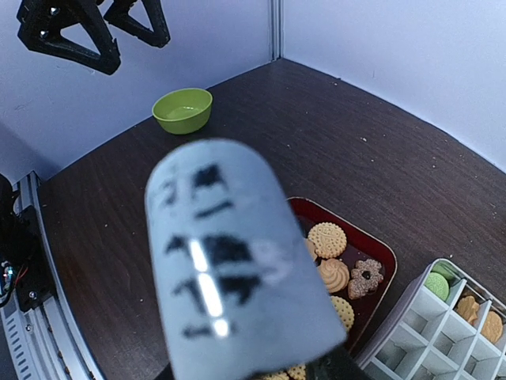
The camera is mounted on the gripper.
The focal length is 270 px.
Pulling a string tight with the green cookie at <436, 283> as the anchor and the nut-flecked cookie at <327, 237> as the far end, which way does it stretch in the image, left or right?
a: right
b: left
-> b: left
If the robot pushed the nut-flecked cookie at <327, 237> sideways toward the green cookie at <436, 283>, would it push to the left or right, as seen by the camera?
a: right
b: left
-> a: right
